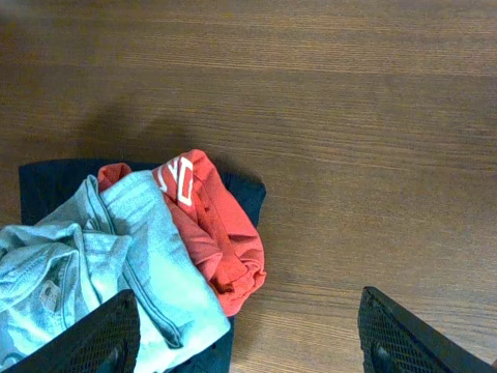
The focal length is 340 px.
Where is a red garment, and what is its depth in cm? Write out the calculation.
Pixel: (214, 226)
Endpoints: (170, 160), (253, 291)
Size in pixels = √((253 − 170)² + (291 − 160)²) = 155 px
Actual size ≈ 15.2 cm
Distance from the camera = focal length × actual size ÷ size in pixels = 340 × 15.2 ÷ 155 = 33.3 cm
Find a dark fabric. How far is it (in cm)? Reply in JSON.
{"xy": [51, 177], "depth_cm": 37.9}
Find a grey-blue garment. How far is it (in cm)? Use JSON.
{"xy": [104, 248], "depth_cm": 26.9}
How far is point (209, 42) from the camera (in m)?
0.42
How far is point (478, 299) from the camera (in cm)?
33.3
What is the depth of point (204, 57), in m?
0.42
